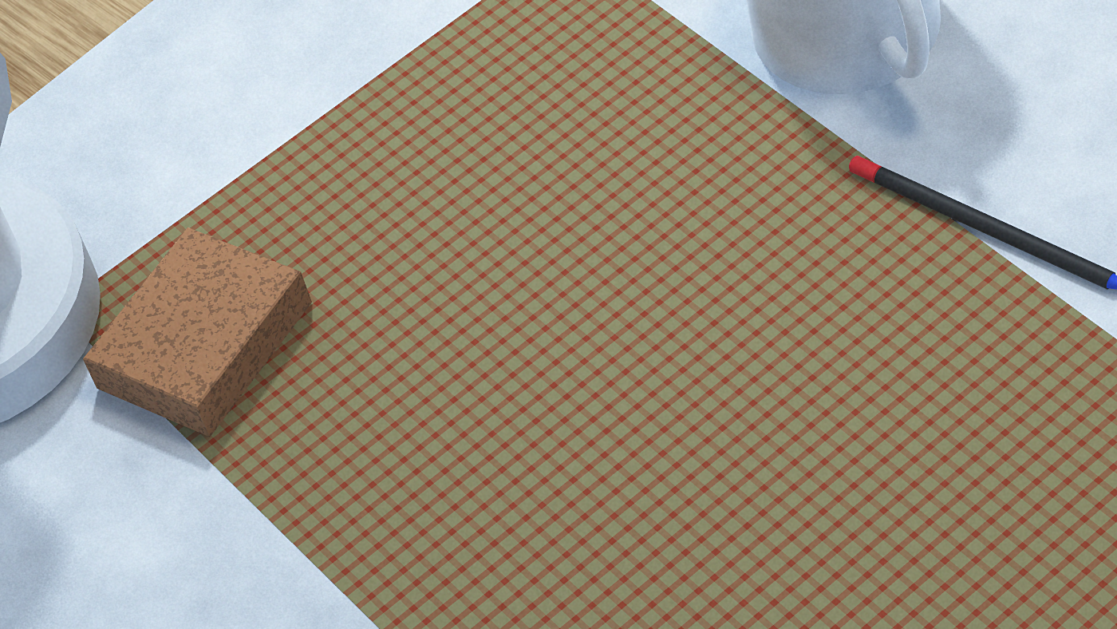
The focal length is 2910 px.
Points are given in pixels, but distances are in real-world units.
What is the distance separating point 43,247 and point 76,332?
4.5 cm

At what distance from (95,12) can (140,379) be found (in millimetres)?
1217

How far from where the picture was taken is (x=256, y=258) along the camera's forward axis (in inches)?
52.64

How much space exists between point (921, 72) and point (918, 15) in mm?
38

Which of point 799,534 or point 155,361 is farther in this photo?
point 155,361

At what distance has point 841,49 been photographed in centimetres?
135.1

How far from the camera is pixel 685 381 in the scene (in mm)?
1286

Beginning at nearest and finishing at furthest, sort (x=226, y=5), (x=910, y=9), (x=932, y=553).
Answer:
(x=932, y=553) < (x=910, y=9) < (x=226, y=5)

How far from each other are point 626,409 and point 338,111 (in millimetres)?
240

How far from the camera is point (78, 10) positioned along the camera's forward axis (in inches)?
97.38

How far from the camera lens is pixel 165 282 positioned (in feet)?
4.386

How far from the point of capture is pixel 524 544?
1.247 metres

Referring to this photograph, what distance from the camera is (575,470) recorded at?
1266mm

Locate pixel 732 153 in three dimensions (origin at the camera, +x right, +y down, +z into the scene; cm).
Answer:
(8.2, -7.5, 136.3)

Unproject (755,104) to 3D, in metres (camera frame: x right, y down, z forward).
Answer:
(0.094, -0.100, 1.379)

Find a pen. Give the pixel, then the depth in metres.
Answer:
(984,223), 1.304 metres

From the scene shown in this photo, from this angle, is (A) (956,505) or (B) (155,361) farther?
(B) (155,361)

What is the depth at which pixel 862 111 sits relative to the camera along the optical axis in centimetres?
136.7
